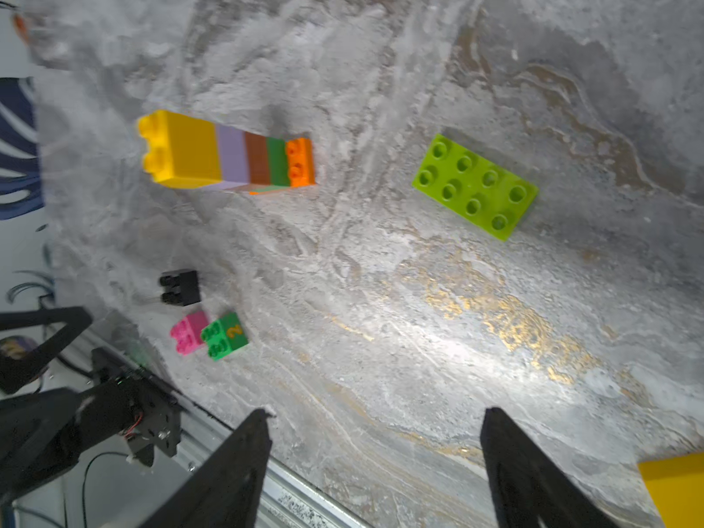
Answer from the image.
longest side of the green square brick near (478, 189): 6.3 cm
